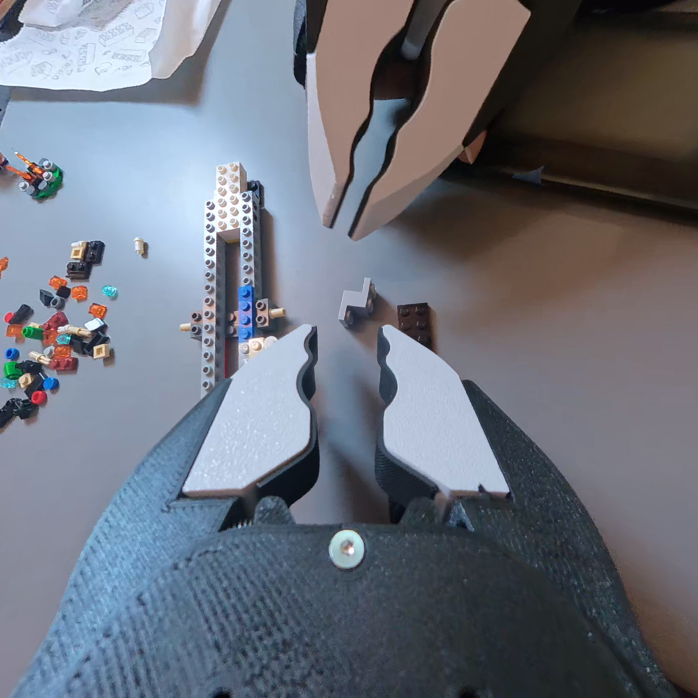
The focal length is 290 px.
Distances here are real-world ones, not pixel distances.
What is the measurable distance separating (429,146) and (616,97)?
0.394ft

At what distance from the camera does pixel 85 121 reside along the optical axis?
243 millimetres

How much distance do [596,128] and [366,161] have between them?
0.390ft

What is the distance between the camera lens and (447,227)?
0.542 ft

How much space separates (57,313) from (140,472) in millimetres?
212

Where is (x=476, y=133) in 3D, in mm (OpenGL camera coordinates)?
(49, 82, -112)

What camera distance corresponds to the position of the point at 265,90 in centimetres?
21.3

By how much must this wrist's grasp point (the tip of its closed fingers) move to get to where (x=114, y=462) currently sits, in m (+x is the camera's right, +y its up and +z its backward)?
(-0.138, -0.076, -0.029)

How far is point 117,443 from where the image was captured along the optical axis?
0.176 metres

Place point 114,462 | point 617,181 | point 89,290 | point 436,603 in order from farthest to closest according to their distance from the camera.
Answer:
point 89,290 > point 114,462 > point 617,181 > point 436,603

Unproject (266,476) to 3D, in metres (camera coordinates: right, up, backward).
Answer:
(-0.018, -0.028, -0.065)

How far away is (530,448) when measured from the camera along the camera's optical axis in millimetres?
72

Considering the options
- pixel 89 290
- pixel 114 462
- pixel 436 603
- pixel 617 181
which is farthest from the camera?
pixel 89 290

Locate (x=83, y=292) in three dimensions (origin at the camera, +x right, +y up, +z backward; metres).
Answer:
(-0.185, 0.039, -0.203)

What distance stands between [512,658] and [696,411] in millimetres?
154

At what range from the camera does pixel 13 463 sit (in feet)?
0.611

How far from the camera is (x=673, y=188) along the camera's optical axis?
0.137m

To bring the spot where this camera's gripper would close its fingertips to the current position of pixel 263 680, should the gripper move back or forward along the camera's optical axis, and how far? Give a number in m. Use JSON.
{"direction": "back", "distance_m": 0.107}

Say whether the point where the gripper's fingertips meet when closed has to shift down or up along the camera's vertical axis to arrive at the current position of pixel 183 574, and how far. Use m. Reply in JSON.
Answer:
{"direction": "down", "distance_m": 0.045}

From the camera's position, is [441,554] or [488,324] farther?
[488,324]

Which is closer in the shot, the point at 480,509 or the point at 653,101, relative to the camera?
the point at 480,509

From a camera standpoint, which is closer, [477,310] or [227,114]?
[477,310]

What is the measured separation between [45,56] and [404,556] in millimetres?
451

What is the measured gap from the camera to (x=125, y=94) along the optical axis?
0.788ft

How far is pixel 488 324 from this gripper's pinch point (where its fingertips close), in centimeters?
7.2

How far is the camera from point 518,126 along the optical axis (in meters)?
0.154

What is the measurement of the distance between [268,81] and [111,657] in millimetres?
295
